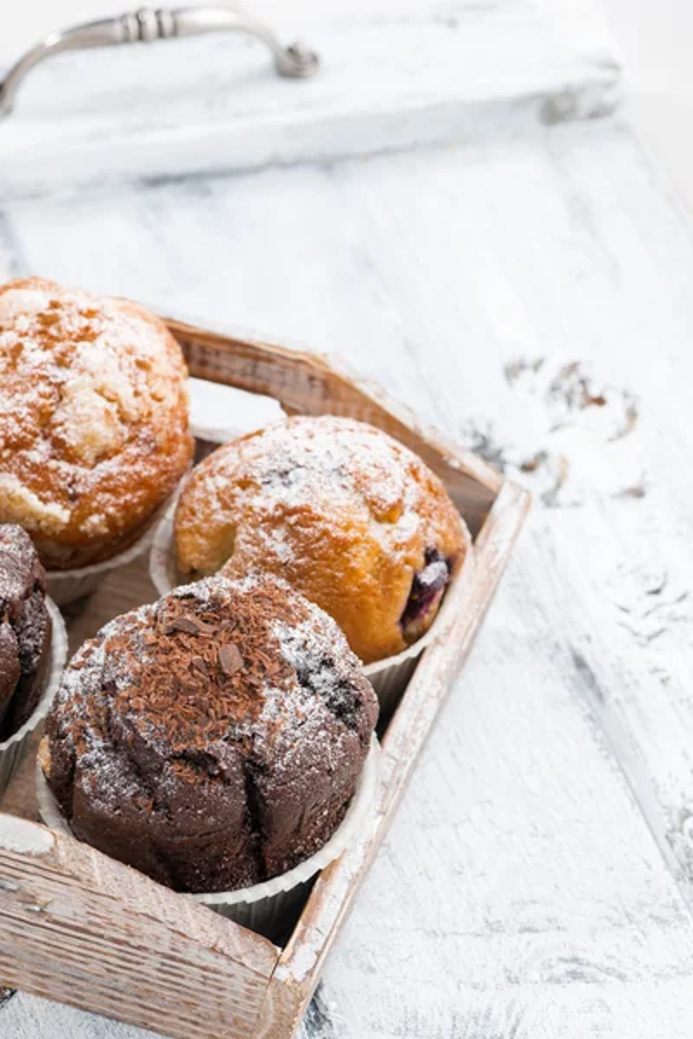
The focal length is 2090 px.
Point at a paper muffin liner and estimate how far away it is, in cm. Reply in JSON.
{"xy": [279, 889], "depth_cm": 45.2}
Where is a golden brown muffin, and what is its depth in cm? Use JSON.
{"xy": [328, 527], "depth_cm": 49.0}
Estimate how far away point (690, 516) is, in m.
0.63
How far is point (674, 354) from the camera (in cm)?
68.5
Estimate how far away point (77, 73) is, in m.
0.73
